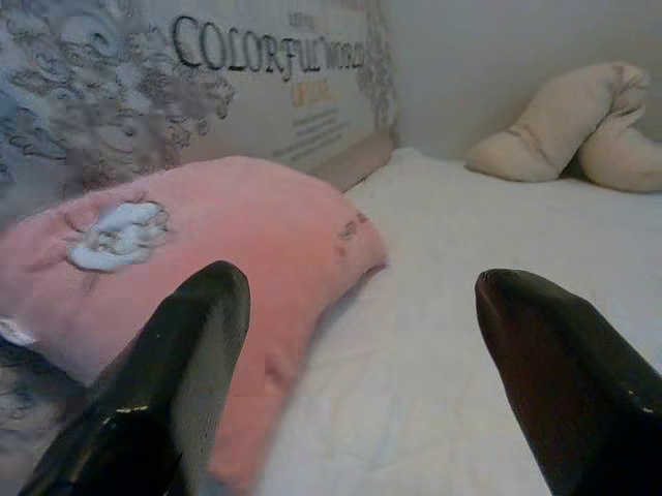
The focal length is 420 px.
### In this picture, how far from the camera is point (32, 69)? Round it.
~34cm

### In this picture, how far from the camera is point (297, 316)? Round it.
~35cm

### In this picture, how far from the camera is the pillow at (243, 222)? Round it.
~39cm

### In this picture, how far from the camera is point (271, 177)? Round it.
~50cm

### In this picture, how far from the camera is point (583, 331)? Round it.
~7cm

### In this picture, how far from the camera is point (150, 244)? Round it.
~34cm

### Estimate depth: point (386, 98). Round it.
~123cm

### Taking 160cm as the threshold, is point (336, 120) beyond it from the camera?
no

